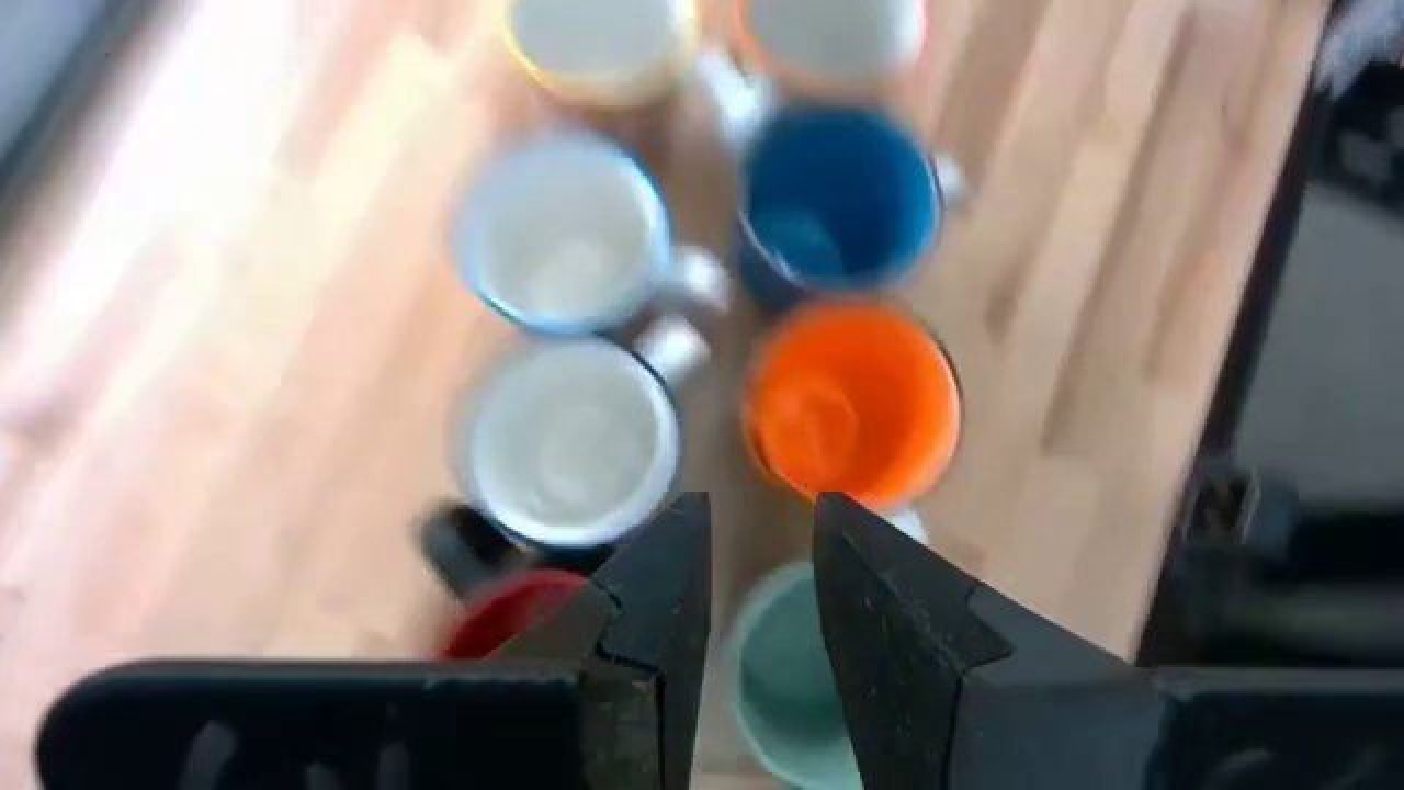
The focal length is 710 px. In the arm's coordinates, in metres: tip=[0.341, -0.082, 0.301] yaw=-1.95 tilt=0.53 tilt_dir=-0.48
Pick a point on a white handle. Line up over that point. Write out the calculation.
White handle: pixel (670, 347)
Where the gripper would land: (694, 527)
Error right in the image ~ -0.015 m
Error up in the image ~ 0.070 m
Image right, in the arm's axes = (cos(yaw), sin(yaw)) = (cos(-1.95), sin(-1.95)) = (-0.370, -0.929)
Image up, in the arm's axes = (-sin(yaw), cos(yaw)) = (0.929, -0.370)
Move = error right * image right + error up * image up = -0.015 * (-0.370, -0.929) + 0.070 * (0.929, -0.370) = (0.071, -0.012) m
Target = tip + move = (0.341, -0.082) + (0.071, -0.012) = (0.412, -0.094) m
Distance to move = sqrt(0.071**2 + (-0.012)**2) = 0.072 m
Lined up already (within 0.02 m)? 0.072 >= 0.02, so no
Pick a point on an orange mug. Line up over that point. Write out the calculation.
Orange mug: pixel (850, 407)
Where the gripper would land: (694, 527)
Error right in the image ~ 0.057 m
Error up in the image ~ 0.046 m
Image right, in the arm's axes = (cos(yaw), sin(yaw)) = (cos(-1.95), sin(-1.95)) = (-0.370, -0.929)
Image up, in the arm's axes = (-sin(yaw), cos(yaw)) = (0.929, -0.370)
Move = error right * image right + error up * image up = 0.057 * (-0.370, -0.929) + 0.046 * (0.929, -0.370) = (0.022, -0.070) m
Target = tip + move = (0.341, -0.082) + (0.022, -0.070) = (0.363, -0.152) m
Distance to move = sqrt(0.022**2 + (-0.070)**2) = 0.073 m
Lined up already (within 0.02 m)? 0.073 >= 0.02, so no
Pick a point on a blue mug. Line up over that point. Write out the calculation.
Blue mug: pixel (841, 178)
Where the gripper would land: (694, 527)
Error right in the image ~ 0.060 m
Error up in the image ~ 0.152 m
Image right, in the arm's axes = (cos(yaw), sin(yaw)) = (cos(-1.95), sin(-1.95)) = (-0.370, -0.929)
Image up, in the arm's axes = (-sin(yaw), cos(yaw)) = (0.929, -0.370)
Move = error right * image right + error up * image up = 0.060 * (-0.370, -0.929) + 0.152 * (0.929, -0.370) = (0.119, -0.112) m
Target = tip + move = (0.341, -0.082) + (0.119, -0.112) = (0.460, -0.194) m
Distance to move = sqrt(0.119**2 + (-0.112)**2) = 0.163 m
Lined up already (within 0.02 m)? 0.163 >= 0.02, so no
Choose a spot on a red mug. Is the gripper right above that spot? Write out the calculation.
Red mug: pixel (523, 600)
Where the gripper would land: (694, 527)
Error right in the image ~ -0.070 m
Error up in the image ~ -0.028 m
Image right, in the arm's axes = (cos(yaw), sin(yaw)) = (cos(-1.95), sin(-1.95)) = (-0.370, -0.929)
Image up, in the arm's axes = (-sin(yaw), cos(yaw)) = (0.929, -0.370)
Move = error right * image right + error up * image up = -0.070 * (-0.370, -0.929) + (-0.028) * (0.929, -0.370) = (0.000, 0.075) m
Target = tip + move = (0.341, -0.082) + (0.000, 0.075) = (0.341, -0.007) m
Distance to move = sqrt(0.000**2 + 0.075**2) = 0.075 m
Lined up (within 0.02 m)? 0.075 >= 0.02, so no
